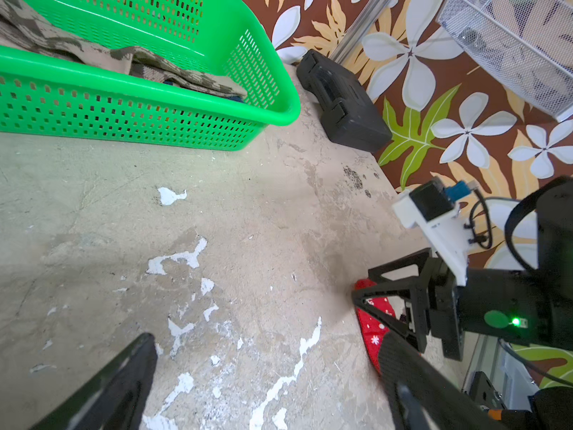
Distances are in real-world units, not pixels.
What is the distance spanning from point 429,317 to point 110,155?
34.2 centimetres

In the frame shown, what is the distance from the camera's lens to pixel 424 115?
2.034 feet

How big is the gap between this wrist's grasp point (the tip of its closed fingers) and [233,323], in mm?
146

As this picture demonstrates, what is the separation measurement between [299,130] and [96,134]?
1.132 feet

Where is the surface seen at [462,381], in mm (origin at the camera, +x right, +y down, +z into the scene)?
(279, 248, 406)

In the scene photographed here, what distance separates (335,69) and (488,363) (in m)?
0.656

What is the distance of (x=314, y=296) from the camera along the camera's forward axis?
0.994 ft

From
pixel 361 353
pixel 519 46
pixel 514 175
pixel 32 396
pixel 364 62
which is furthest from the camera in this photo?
pixel 364 62

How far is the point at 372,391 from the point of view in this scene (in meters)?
0.288

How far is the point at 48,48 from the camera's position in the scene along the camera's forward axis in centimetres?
20.6

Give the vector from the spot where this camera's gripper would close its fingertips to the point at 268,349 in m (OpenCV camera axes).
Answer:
(-0.012, 0.073, 0.140)

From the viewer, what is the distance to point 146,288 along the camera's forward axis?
0.647 feet

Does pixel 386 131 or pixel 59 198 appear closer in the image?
pixel 59 198

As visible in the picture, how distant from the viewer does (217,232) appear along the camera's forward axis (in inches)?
10.35

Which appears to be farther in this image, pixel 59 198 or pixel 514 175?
pixel 514 175

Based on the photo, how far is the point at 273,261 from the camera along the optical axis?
29.1 cm

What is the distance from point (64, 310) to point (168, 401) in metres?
0.096

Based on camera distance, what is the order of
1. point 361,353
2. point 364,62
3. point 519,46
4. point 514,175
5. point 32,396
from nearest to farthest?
point 32,396, point 361,353, point 519,46, point 514,175, point 364,62

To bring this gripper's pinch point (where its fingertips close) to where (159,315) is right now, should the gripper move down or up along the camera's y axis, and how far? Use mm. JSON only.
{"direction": "down", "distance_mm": 29}

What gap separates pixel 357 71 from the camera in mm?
720

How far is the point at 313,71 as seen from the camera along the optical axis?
1.846ft

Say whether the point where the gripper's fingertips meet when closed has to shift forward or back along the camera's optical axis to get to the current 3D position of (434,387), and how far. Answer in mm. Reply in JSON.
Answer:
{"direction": "back", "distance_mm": 25}

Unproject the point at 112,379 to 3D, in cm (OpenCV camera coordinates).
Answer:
(-5.1, 4.5, 6.8)

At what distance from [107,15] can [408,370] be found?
45.9 centimetres

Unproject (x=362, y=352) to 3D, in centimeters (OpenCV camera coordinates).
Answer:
(9.3, 15.9, 30.7)

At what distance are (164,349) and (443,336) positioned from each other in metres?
0.239
